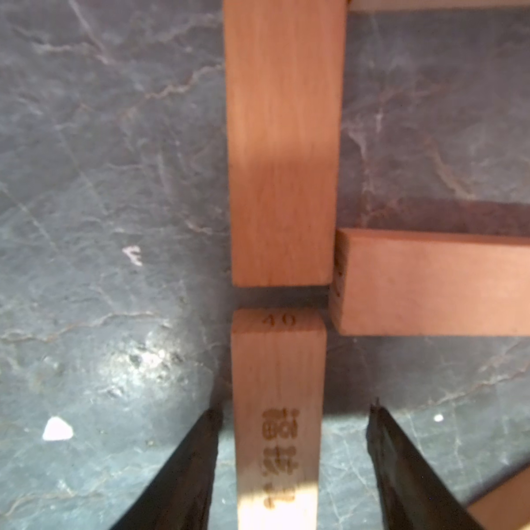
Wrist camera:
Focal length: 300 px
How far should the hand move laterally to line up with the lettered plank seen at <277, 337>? Compared with the fingertips, the lettered plank seen at <277, 337> sits off to the side by 0.004 metres to the left.
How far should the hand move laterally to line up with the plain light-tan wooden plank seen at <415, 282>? Compared with the fingertips, the plain light-tan wooden plank seen at <415, 282> sits off to the side by 0.031 metres to the right.
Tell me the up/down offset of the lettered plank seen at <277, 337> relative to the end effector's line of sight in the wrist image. In the tool frame, the up-or-down offset from the tool line to the lettered plank seen at <277, 337> is 0.037 metres up.
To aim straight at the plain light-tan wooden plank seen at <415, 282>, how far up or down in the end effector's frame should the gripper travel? Viewed through the wrist-mounted camera, the plain light-tan wooden plank seen at <415, 282> is displaced vertically from the gripper's boresight by 0.049 metres up.
